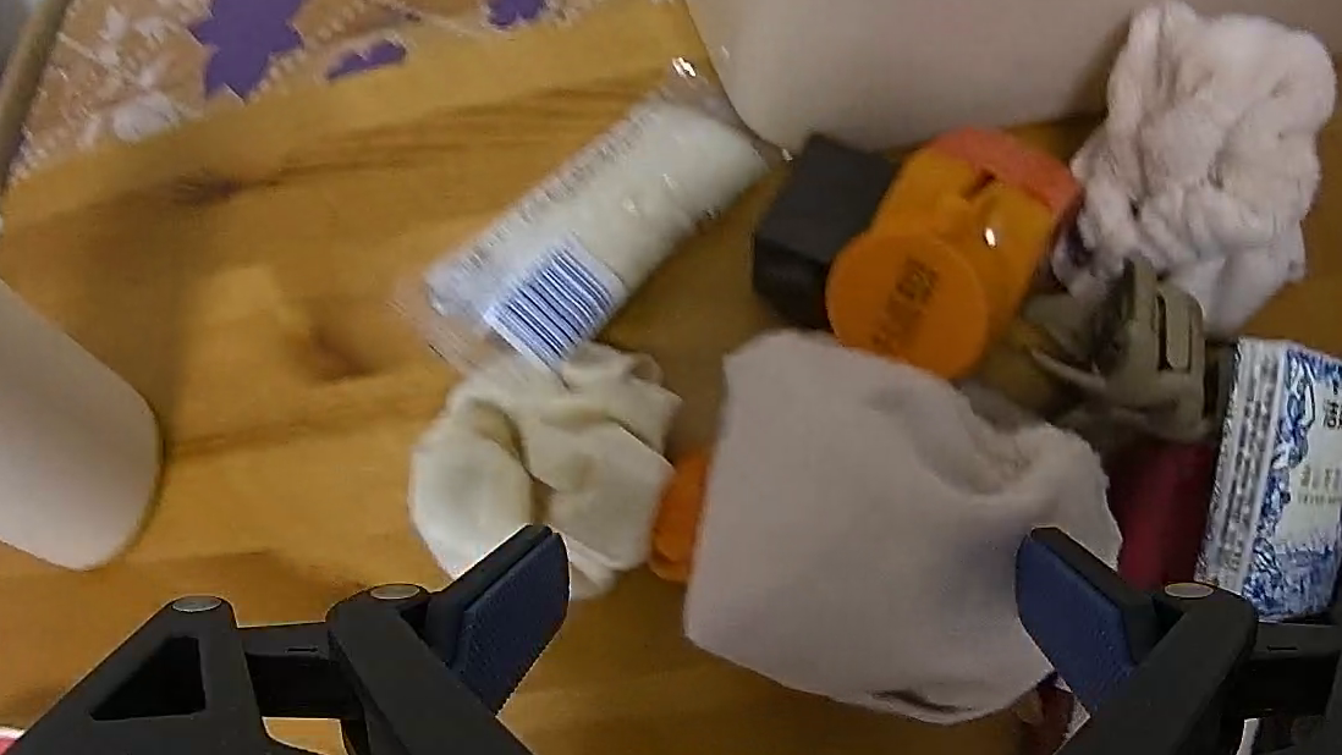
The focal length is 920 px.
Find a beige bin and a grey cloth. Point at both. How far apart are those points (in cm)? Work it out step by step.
Beige bin: at (1043, 16), depth ≈ 22.5 cm
Grey cloth: at (896, 541), depth ≈ 15.5 cm
Difference across the image ≈ 12.9 cm
Depth difference = 22.5 - 15.5 = 7.0 cm
Distance = √(difference across the image² + depth difference²) = √(12.9² + 7.0²) = 14.7 cm
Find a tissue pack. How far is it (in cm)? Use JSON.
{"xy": [1287, 480], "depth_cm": 17.8}
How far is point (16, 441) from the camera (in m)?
0.17
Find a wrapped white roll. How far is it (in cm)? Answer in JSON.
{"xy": [603, 236], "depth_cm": 24.1}
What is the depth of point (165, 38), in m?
0.31
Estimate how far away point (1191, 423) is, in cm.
20.3
